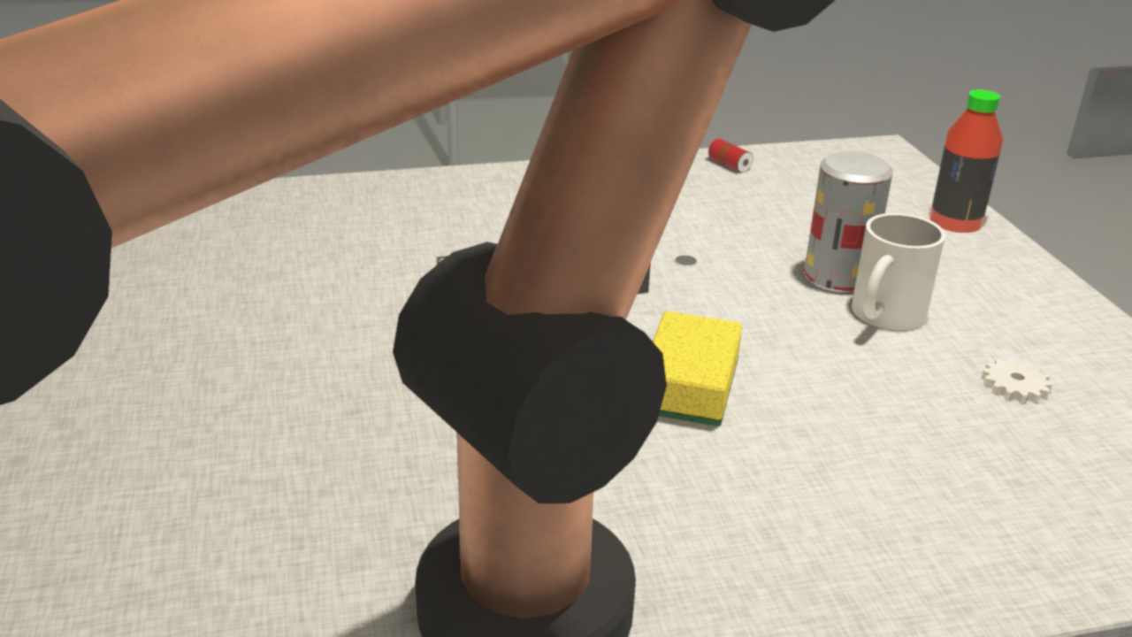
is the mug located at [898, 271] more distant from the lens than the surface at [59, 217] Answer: Yes.
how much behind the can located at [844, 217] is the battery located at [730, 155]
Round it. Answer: Around 28 cm.
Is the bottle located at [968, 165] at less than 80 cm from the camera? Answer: No.
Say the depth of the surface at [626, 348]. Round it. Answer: Around 57 cm.
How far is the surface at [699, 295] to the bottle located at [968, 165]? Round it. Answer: Around 33 cm.
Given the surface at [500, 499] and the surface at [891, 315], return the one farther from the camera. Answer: The surface at [891, 315].
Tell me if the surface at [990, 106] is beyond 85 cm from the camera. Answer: Yes.
